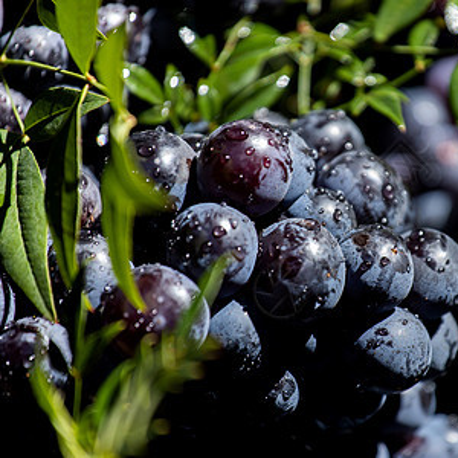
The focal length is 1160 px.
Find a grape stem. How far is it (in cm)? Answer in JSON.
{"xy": [304, 67], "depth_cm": 30.4}
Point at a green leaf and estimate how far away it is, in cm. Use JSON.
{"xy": [66, 194], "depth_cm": 21.9}
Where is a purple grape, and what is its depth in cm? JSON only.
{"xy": [158, 310], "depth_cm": 23.5}
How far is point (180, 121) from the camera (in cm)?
29.0
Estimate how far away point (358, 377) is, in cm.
25.8
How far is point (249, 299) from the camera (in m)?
0.248
